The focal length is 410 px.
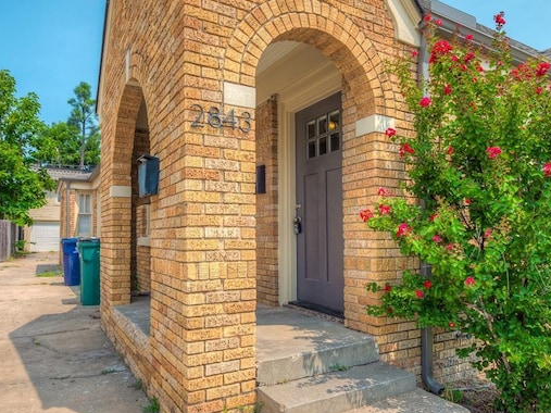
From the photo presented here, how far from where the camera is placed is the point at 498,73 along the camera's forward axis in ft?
9.79

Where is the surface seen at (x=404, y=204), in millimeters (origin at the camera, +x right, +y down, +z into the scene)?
(985, -14, 3086)

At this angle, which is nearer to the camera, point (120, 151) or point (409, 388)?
point (409, 388)

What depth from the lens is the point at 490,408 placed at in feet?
11.2

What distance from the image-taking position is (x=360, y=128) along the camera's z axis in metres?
3.73

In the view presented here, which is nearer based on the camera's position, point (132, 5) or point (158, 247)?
point (158, 247)

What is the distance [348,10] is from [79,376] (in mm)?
4368

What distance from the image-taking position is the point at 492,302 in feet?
9.97

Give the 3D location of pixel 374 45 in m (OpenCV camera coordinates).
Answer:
(0.91, -1.48, 3.68)

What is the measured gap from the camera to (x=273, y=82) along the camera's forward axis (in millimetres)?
5354

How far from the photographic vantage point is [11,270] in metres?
15.1

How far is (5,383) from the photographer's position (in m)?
4.10

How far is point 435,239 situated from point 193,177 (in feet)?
5.67

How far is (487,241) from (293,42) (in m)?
2.85

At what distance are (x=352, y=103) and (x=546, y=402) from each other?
9.30 ft

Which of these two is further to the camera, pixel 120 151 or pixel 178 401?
pixel 120 151

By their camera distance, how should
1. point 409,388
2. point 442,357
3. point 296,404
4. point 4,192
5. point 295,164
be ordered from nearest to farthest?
point 296,404
point 409,388
point 442,357
point 295,164
point 4,192

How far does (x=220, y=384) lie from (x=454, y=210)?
2095mm

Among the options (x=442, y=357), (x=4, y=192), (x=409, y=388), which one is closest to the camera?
(x=409, y=388)

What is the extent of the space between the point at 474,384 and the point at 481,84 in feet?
9.34

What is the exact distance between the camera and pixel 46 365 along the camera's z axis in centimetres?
460

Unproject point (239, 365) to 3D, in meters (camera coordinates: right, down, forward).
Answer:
(-0.25, 1.11, 2.94)

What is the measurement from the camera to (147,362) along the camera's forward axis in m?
3.74
